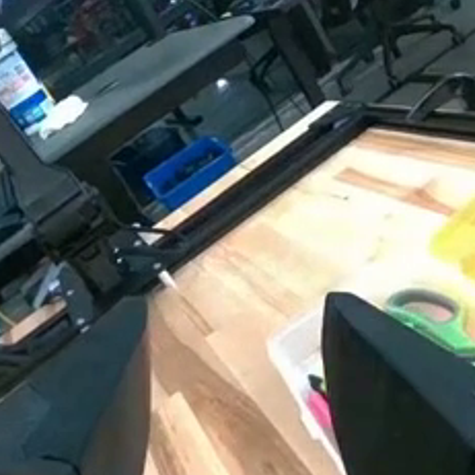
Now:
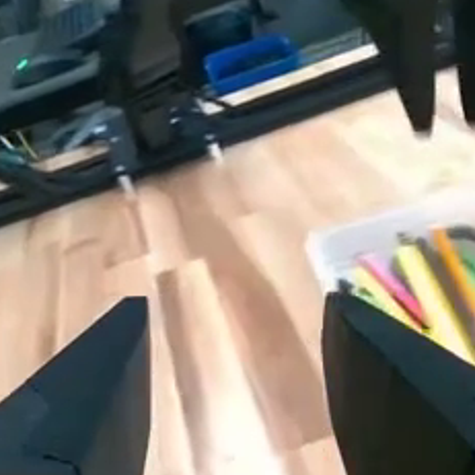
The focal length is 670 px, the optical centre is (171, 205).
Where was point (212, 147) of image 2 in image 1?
[162, 274]
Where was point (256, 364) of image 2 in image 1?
out of view
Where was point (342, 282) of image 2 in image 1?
[312, 378]
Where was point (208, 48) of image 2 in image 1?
[146, 166]
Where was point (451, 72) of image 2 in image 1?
[359, 142]
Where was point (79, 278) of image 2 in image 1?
hidden
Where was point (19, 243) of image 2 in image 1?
hidden
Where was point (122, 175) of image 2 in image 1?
[84, 326]
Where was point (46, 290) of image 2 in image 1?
hidden
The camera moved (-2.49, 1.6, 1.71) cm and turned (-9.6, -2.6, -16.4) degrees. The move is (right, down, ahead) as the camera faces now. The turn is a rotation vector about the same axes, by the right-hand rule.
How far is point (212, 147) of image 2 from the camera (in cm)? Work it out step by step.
Same point in image 1: (162, 274)
Lens distortion: small
Without the rotation = (162, 274) rotated by (9.6, 2.6, 16.4) degrees = (189, 162)
Disparity in x = 189 - 212 = -23 px
Pixels from centre = 189 - 171 = 18 px
Depth = (focal length * move right - pixels from centre * move ahead) / disparity = (670 * (-2.49) - 18 * 1.71) / (-23) = (-1668.3 - 30.78) / (-23) = -1699.08 / (-23) = 73.9 cm
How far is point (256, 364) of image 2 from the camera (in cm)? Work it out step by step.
Same point in image 1: out of view, so can't triangulate
Estimated depth ~ 42.6 cm
